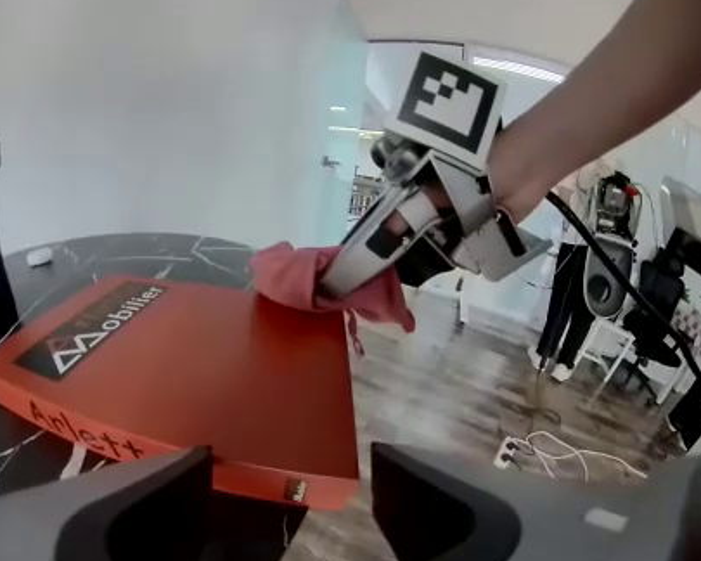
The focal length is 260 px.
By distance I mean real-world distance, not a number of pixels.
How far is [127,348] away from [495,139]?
28.2 centimetres

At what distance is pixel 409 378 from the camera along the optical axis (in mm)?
1276

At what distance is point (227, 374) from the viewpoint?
125mm

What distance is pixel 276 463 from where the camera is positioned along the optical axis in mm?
85

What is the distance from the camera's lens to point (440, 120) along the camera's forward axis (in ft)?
0.470

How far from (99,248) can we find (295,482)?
1.913ft

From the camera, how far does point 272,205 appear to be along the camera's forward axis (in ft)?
4.956

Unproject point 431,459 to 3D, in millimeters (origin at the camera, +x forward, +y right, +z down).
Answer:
(68, 27, 53)

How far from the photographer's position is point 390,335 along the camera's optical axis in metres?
1.627

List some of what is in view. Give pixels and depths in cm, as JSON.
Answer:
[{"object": "cloth", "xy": [307, 277], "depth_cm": 20.4}]

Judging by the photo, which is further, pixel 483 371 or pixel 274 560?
pixel 483 371

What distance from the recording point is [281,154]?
146.9 cm

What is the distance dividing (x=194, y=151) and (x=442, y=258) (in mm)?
1118

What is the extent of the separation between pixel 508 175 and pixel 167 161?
1097 mm

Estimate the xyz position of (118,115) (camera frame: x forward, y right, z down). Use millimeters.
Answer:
(594, -715, -586)

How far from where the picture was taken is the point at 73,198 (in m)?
0.527

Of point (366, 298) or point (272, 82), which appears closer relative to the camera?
point (366, 298)

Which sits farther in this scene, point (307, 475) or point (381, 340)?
point (381, 340)
